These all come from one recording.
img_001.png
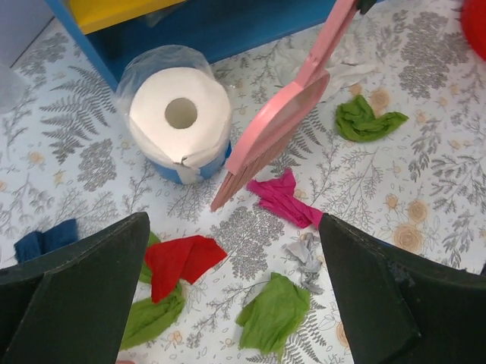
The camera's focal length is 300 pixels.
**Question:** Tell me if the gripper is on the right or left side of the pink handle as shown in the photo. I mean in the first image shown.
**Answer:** left

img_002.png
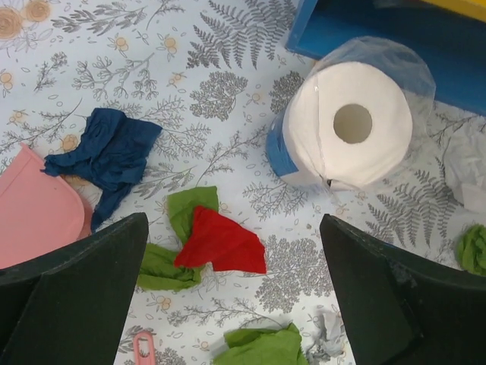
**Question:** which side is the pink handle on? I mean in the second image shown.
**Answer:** left

